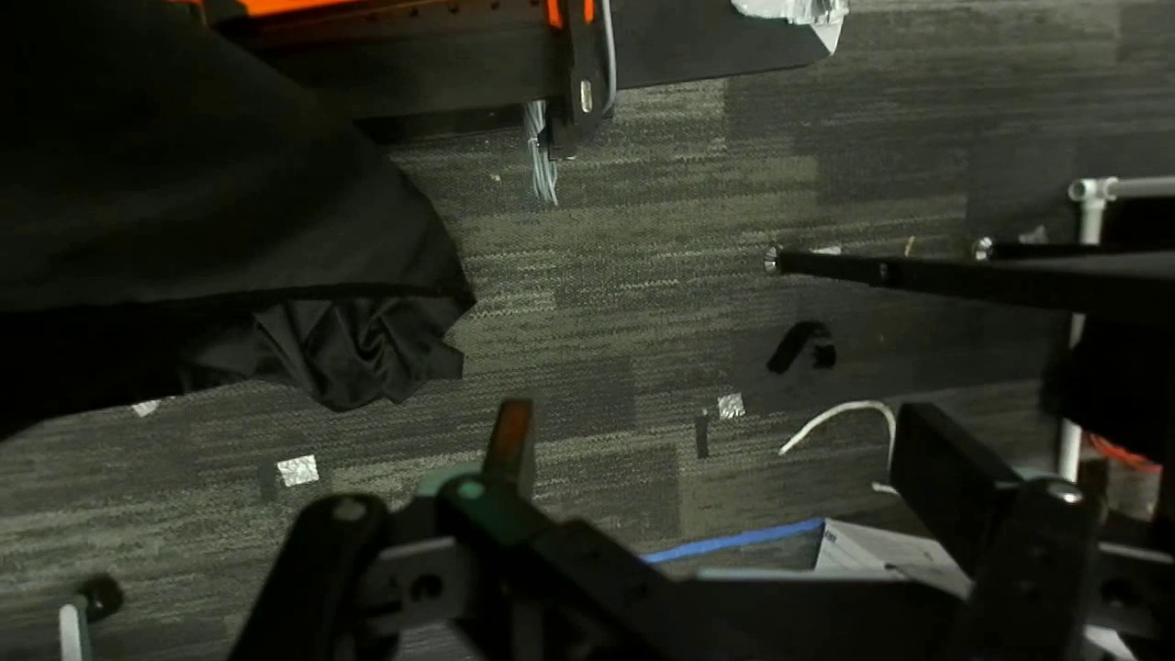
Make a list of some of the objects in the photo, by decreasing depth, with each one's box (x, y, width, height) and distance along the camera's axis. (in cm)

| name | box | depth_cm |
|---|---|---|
| silver tape piece | [718, 393, 27, 27] | 137.9 |
| silver tape piece | [276, 454, 43, 33] | 124.5 |
| black metal pole | [765, 249, 410, 77] | 52.0 |

